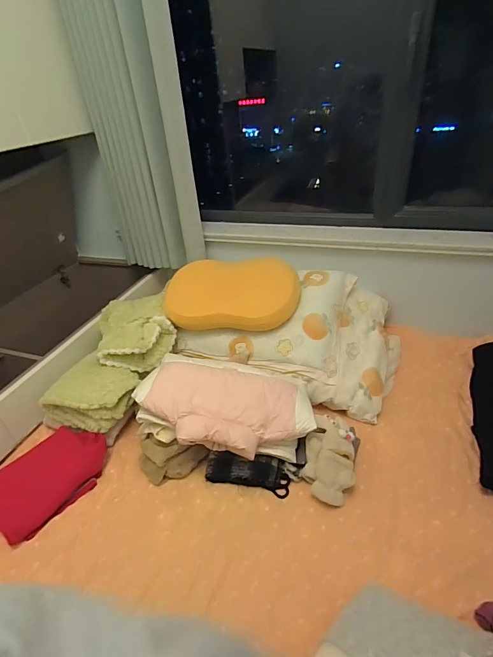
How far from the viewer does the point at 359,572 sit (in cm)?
85.2

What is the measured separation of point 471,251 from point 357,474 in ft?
2.79

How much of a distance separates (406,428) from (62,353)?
3.790 feet

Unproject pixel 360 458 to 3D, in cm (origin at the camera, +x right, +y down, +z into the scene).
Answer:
(34.0, 38.7, 108.7)

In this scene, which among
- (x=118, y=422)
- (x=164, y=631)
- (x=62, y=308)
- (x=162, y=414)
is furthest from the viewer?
(x=62, y=308)

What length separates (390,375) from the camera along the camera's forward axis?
1.29 m

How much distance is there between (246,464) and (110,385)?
1.604 feet

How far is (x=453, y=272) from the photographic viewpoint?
1328 millimetres

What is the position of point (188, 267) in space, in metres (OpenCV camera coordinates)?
(-0.217, -0.227, 1.363)

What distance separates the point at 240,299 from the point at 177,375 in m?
0.39

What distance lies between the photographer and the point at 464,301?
1.37 metres

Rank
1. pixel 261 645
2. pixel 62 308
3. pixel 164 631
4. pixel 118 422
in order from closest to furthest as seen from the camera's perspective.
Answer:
1. pixel 164 631
2. pixel 261 645
3. pixel 118 422
4. pixel 62 308

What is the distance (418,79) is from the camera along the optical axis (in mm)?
1116

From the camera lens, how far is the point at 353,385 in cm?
118.1

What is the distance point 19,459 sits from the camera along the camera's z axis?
1.08 metres

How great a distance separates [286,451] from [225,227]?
0.92 meters

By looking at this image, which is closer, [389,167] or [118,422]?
[118,422]

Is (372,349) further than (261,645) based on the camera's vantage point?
Yes

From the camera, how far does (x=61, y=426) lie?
1167mm

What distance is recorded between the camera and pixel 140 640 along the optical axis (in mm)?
366

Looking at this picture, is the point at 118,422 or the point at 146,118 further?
the point at 146,118

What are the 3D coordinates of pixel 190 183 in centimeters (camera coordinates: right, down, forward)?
(-21.3, -55.7, 140.0)

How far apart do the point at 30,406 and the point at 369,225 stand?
135.3 centimetres
